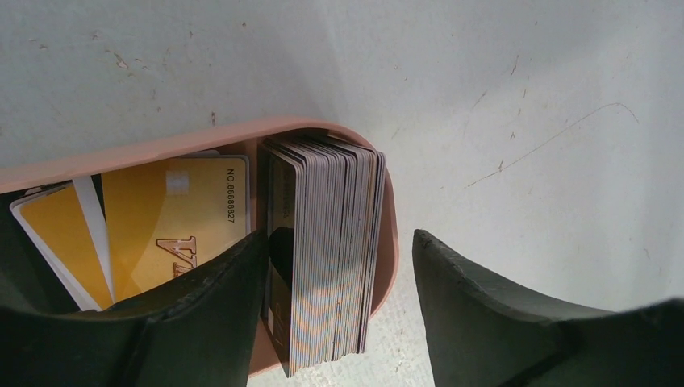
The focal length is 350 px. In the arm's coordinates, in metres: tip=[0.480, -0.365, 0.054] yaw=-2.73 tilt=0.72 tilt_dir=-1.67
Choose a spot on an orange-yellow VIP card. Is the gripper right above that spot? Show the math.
Orange-yellow VIP card: at (177, 210)
Where the gripper would land: (340, 236)
Gap right in the image ~ -0.063 m
Gap up in the image ~ 0.012 m
Image right, in the arm's axes = (cos(yaw), sin(yaw)) = (cos(-2.73), sin(-2.73)) = (-0.916, -0.400)
Image up, in the arm's axes = (-sin(yaw), cos(yaw)) = (0.400, -0.916)
Move = gap right * image right + gap up * image up = -0.063 * (-0.916, -0.400) + 0.012 * (0.400, -0.916) = (0.063, 0.014) m
Goal = tip + move = (0.480, -0.365) + (0.063, 0.014) = (0.543, -0.351) m
Distance to move = sqrt(0.063**2 + 0.014**2) = 0.065 m
Lined up (within 0.02 m)? 0.065 >= 0.02, so no
